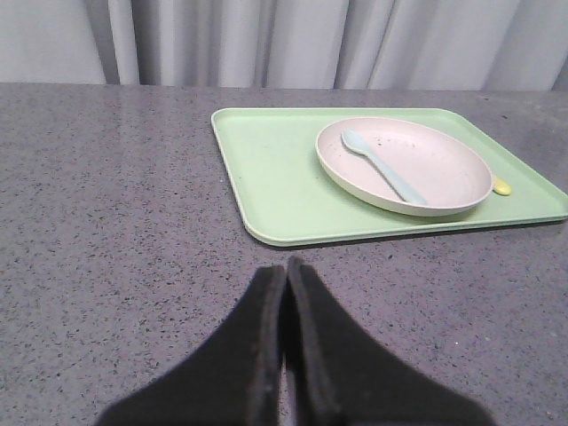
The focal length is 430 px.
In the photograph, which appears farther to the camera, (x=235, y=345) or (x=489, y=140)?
(x=489, y=140)

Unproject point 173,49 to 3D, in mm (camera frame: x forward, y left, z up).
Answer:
(621, 158, 205)

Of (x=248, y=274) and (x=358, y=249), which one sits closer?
(x=248, y=274)

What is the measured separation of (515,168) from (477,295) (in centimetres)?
26.1

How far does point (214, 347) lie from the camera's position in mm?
78

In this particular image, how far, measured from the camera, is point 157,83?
660 millimetres

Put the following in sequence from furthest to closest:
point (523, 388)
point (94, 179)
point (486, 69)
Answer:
point (486, 69), point (94, 179), point (523, 388)

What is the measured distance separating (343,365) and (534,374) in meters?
0.31

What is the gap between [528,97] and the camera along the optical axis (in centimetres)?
80.7

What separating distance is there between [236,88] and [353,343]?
2.069 ft

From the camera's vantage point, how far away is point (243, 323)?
0.09m

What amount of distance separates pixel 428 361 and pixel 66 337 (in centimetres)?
24.7

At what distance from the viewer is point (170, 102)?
1.963ft

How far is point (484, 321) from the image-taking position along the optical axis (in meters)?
0.35

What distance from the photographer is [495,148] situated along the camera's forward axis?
23.36 inches

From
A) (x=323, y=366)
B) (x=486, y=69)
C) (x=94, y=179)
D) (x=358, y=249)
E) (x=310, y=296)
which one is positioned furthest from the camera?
(x=486, y=69)

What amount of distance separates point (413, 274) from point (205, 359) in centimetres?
33.4

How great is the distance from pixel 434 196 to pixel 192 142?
284 mm

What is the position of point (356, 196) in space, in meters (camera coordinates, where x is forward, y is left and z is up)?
(0.445, -0.073, -0.003)

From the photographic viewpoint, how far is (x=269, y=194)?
447 mm

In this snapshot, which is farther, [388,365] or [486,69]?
[486,69]

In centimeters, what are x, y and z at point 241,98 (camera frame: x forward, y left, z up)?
(64.1, 6.3, 13.9)

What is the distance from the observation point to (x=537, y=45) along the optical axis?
2.636ft
